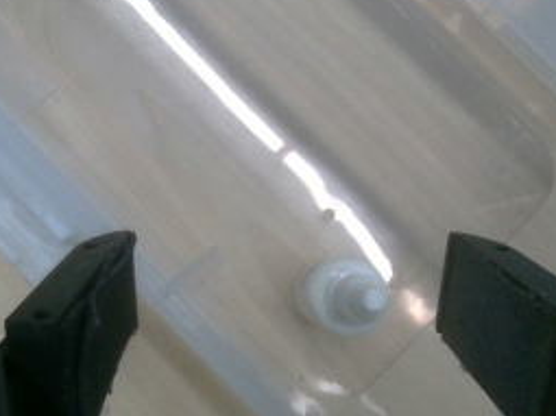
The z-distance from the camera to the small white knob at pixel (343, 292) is 23.2 cm.
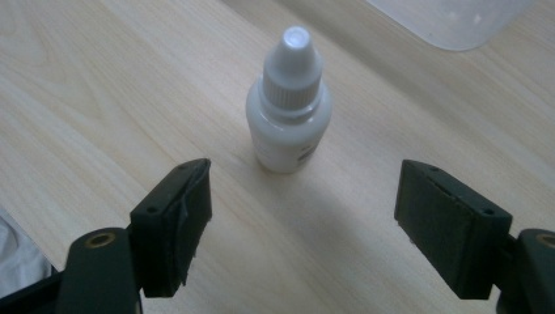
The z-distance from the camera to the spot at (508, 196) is 14.3 cm.
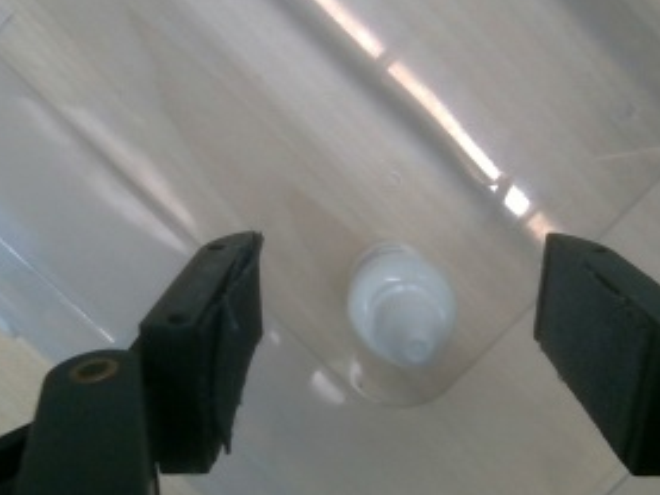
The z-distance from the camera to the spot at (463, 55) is 18.6 cm.
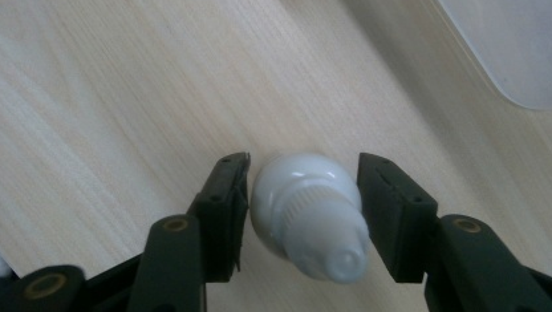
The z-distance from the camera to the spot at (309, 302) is 13.2 cm.
